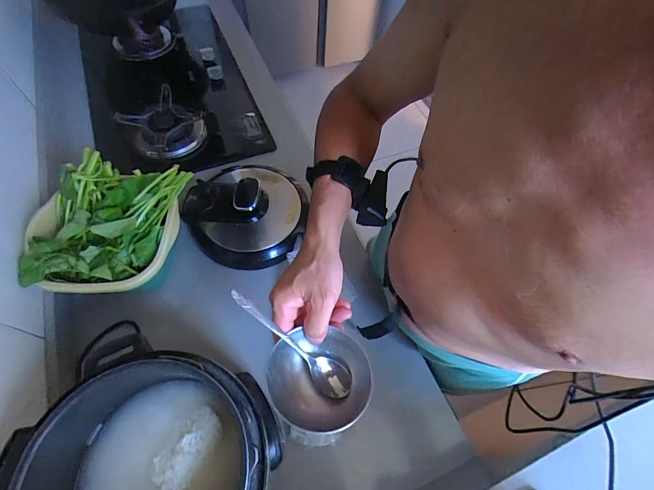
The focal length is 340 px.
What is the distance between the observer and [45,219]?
0.643m

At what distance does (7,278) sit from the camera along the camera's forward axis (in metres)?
0.625

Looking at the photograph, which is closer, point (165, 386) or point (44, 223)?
point (165, 386)

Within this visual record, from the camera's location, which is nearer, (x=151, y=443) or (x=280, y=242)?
(x=151, y=443)

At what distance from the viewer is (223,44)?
1.331 metres

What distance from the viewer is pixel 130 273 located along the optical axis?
59.0cm

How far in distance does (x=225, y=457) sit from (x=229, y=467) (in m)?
0.013

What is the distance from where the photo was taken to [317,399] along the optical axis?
36.9 centimetres

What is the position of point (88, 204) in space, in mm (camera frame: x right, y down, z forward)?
(-439, -74, 617)

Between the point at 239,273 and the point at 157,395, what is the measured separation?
0.948ft

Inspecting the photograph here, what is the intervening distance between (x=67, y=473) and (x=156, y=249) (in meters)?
0.341

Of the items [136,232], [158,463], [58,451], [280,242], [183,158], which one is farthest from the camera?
[183,158]

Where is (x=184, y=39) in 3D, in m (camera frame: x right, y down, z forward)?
(-0.547, -0.792, 1.294)

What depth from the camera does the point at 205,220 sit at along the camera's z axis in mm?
725

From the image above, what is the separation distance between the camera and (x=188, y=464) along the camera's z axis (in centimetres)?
43.4

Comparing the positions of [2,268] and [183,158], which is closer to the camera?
[2,268]

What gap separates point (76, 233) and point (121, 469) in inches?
15.65

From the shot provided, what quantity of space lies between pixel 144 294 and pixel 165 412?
0.244 m

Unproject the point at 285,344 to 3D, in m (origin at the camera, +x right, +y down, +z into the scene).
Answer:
(-0.046, 0.110, 0.372)

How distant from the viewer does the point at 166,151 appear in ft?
2.906

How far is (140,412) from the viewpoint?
44.8 centimetres

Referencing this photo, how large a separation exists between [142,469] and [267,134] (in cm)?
80.2

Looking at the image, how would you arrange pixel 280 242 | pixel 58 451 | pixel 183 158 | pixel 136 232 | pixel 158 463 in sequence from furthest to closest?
pixel 183 158 > pixel 280 242 > pixel 136 232 > pixel 158 463 > pixel 58 451
